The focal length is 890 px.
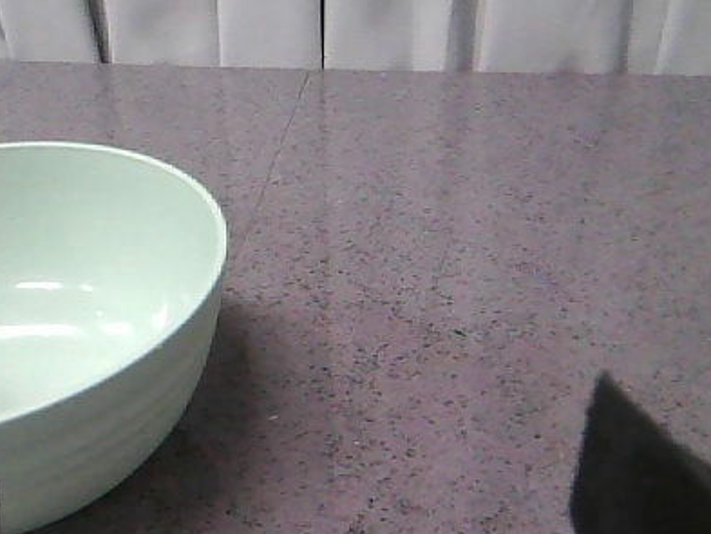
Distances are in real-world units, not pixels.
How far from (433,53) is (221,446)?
453 mm

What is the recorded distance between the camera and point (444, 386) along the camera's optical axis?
0.412 meters

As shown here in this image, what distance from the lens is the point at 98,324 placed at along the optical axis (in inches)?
16.05

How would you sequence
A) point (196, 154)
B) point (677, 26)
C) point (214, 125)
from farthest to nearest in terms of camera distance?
point (677, 26) > point (214, 125) > point (196, 154)

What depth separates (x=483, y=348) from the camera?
43.6cm

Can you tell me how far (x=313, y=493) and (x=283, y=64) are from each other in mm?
479

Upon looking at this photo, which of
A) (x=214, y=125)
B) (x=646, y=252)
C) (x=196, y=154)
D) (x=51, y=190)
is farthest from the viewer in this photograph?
(x=214, y=125)

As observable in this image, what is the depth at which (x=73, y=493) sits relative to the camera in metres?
0.290

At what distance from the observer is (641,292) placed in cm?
47.8

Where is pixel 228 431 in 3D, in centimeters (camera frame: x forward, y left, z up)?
(38.3, 5.5, -7.1)

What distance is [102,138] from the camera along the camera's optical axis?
631 millimetres

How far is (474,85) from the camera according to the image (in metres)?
0.718

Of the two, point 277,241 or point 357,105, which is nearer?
point 277,241

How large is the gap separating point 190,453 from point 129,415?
0.094 m

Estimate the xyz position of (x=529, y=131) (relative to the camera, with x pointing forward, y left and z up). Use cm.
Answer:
(64.6, -12.2, 9.6)

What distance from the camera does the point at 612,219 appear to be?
54.1 centimetres

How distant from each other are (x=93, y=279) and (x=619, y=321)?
0.257m

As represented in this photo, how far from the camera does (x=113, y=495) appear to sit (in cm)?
35.0

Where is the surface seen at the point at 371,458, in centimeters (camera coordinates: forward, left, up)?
(37.3, -0.6, -7.9)

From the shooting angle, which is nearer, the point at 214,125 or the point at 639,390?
the point at 639,390

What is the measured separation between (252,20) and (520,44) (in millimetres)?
218

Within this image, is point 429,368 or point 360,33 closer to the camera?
point 429,368

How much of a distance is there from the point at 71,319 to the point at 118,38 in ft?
1.363
